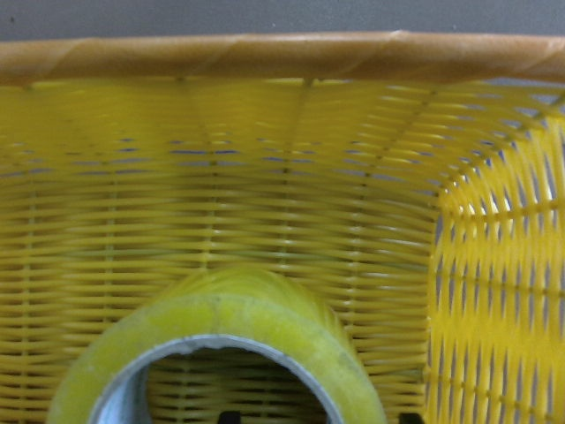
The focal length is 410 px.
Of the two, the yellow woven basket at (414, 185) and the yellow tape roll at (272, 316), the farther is the yellow woven basket.
